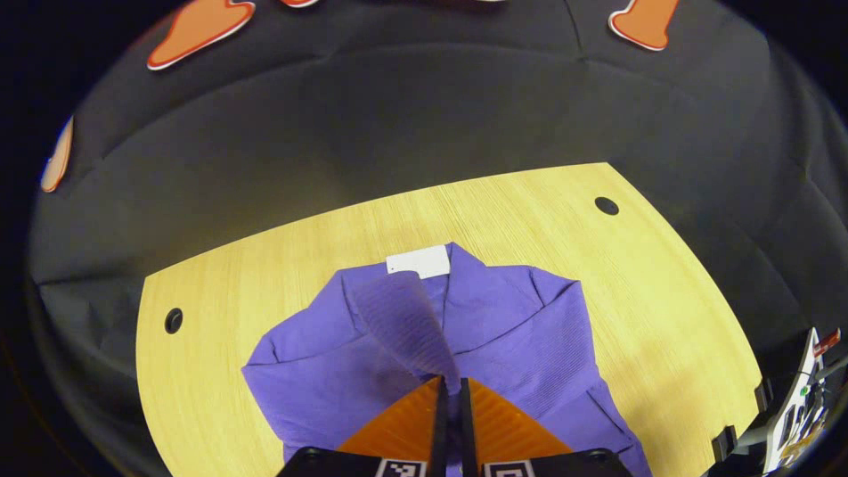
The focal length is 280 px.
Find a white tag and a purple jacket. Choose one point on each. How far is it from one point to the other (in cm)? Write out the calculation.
White tag: at (418, 261), depth ≈ 41.2 cm
Purple jacket: at (509, 335), depth ≈ 35.0 cm
Gap across the image ≈ 16.5 cm
Depth gap = 41.2 - 35.0 = 6.2 cm
Distance = √(gap across the image² + depth gap²) = √(16.5² + 6.2²) = 17.6 cm
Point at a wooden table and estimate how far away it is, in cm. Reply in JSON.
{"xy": [241, 273], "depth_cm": 40.4}
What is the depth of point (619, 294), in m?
0.396
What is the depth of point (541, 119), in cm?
38.6
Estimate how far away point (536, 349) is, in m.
0.342
